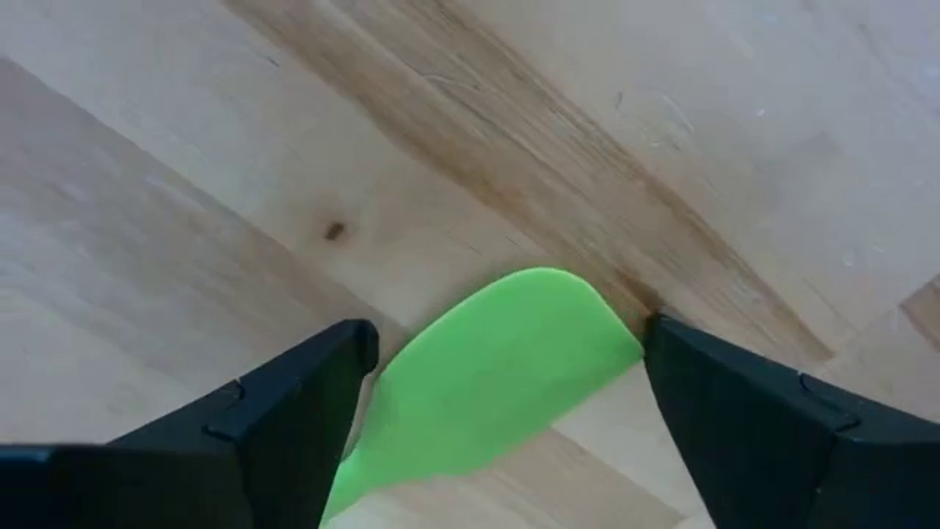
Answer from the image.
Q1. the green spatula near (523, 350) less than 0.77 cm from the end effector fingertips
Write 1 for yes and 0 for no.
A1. 0

